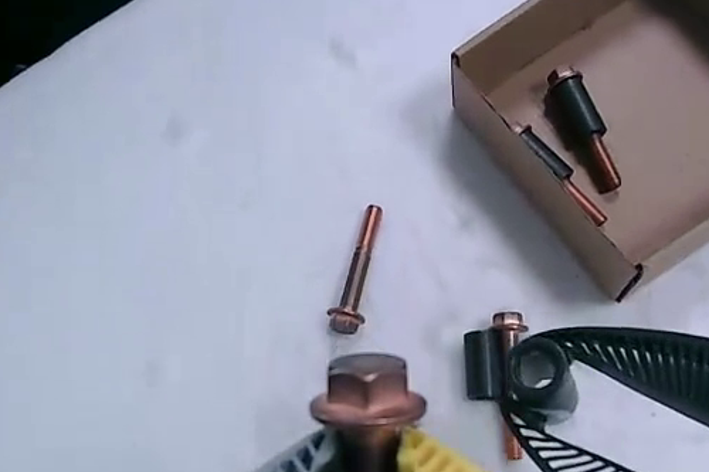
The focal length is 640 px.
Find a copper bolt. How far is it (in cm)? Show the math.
Location: (345, 319)
Opposite edges: (343, 333), (361, 223)
Apparent span = √((361 - 343)² + (333 - 223)²) = 111 px
Real span ≈ 6.3 cm
Distance from the camera = focal length × real span / apparent span = 640 × 6.3 / 111 = 36.3 cm
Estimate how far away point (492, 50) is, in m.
0.35
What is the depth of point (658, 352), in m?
0.20
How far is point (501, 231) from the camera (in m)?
0.35
